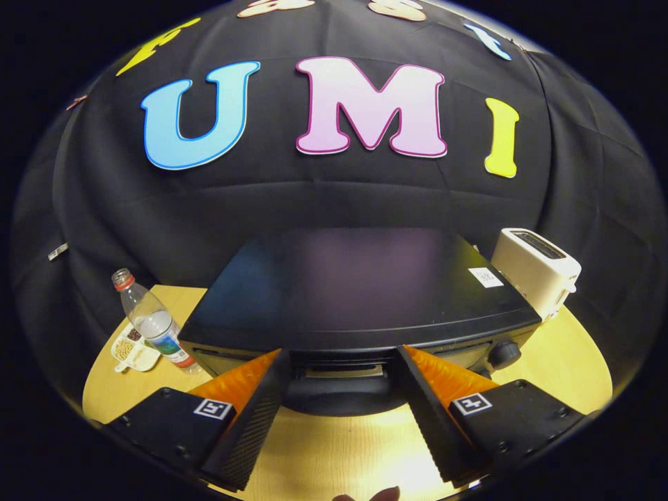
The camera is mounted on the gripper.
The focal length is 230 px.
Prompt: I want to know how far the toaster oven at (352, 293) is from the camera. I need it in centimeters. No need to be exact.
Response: 18

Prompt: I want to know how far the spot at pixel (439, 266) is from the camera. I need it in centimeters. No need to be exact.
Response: 22

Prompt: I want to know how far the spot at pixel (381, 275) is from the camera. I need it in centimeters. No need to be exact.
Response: 20

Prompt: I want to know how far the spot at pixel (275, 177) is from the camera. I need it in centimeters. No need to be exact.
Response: 45

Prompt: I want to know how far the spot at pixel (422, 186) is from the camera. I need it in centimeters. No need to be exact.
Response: 49

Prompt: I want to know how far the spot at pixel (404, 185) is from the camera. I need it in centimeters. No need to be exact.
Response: 49

